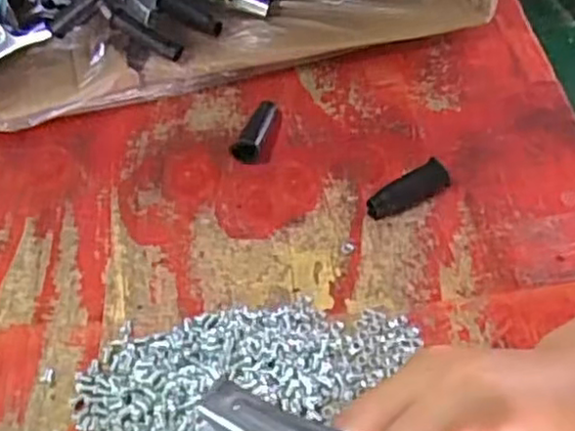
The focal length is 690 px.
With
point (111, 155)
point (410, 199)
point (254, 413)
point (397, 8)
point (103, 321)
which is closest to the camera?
point (254, 413)

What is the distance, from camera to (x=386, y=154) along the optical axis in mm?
543

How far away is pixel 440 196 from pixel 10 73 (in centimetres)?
38.0

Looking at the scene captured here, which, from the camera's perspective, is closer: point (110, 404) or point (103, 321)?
point (110, 404)

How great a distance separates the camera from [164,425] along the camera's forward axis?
402 mm

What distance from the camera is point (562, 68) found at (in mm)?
1726

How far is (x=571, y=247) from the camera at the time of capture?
47.9cm

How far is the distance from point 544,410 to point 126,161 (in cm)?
38.6

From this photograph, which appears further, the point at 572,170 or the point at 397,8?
the point at 397,8

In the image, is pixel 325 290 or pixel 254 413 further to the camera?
pixel 325 290

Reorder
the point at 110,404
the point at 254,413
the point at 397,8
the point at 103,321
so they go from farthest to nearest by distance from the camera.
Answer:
the point at 397,8, the point at 103,321, the point at 110,404, the point at 254,413

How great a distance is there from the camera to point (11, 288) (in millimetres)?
481

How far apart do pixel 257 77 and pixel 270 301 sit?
22.8cm

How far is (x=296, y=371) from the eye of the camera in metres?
0.415

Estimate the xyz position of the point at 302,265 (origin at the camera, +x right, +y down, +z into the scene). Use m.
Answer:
(0.011, 0.034, 0.482)

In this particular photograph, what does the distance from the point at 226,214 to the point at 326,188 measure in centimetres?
7.8

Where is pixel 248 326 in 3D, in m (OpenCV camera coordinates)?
(-0.024, 0.070, 0.441)

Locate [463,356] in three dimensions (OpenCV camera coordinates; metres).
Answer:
(0.067, 0.054, 0.268)

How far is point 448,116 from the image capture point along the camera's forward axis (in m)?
0.567

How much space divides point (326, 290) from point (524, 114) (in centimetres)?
23.6

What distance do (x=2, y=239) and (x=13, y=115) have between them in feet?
0.381

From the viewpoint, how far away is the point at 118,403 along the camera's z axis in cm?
41.6

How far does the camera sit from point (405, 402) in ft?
0.851
